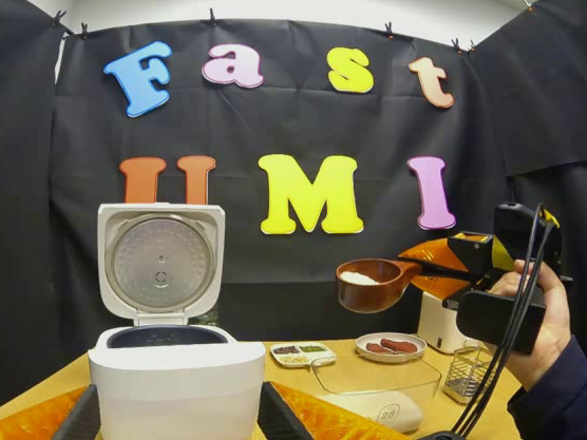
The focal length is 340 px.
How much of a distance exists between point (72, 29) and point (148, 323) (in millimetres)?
1367

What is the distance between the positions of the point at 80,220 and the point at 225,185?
0.469 metres

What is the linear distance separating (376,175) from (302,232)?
1.147ft

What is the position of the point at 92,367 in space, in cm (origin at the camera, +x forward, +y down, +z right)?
(28.0, 18.2, -20.4)

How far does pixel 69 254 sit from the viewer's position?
0.861m

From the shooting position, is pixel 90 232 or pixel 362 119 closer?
pixel 90 232

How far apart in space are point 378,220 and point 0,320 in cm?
120.4

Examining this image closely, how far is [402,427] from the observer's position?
38.4 cm

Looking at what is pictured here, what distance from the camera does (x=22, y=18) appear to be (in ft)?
2.230

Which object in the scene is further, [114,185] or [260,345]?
[114,185]

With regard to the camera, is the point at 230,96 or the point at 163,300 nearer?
the point at 163,300

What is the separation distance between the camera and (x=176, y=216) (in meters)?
0.535

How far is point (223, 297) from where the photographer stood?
0.965 m

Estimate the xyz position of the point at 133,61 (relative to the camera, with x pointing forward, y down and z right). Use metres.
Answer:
(1.003, -0.675, -0.525)

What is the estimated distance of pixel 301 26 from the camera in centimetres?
115.7

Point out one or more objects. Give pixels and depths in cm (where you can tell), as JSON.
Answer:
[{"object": "divided seasoning dish", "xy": [302, 355], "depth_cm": 73.7}, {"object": "white rice cooker", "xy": [177, 385], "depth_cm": 29.7}, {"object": "wooden spoon", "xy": [371, 282]}, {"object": "wire chopstick holder", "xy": [471, 372]}]

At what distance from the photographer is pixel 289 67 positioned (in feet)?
3.696

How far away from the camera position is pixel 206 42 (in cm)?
106.8
